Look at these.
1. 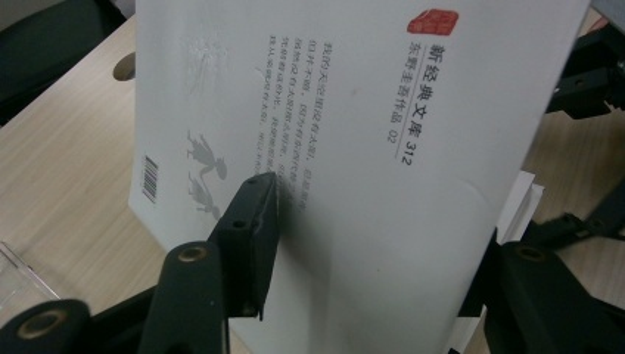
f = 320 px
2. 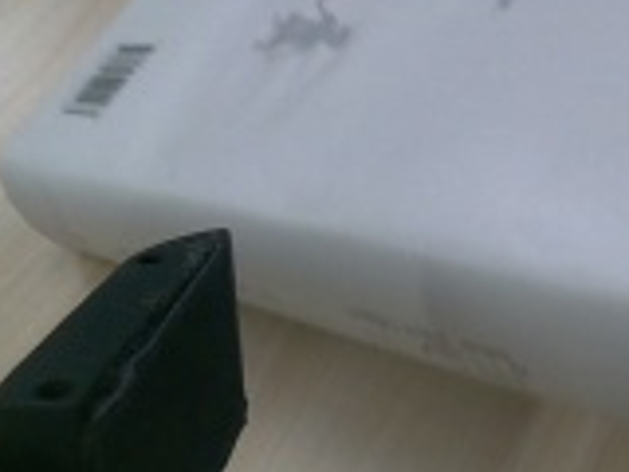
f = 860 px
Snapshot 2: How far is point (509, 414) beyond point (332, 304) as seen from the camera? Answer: 1.4 in
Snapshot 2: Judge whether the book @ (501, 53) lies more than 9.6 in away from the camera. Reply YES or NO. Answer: NO
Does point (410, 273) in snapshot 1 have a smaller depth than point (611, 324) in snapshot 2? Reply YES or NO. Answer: YES
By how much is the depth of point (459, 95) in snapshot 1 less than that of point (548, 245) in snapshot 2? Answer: 2.9 in
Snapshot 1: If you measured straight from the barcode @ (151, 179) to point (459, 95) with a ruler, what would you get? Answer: 7.2 in
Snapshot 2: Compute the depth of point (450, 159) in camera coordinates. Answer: 6.5 in
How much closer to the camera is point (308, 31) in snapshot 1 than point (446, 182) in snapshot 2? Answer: 2.6 in
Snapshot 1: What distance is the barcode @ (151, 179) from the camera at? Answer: 7.7 in
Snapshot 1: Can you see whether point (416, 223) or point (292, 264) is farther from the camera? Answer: point (292, 264)
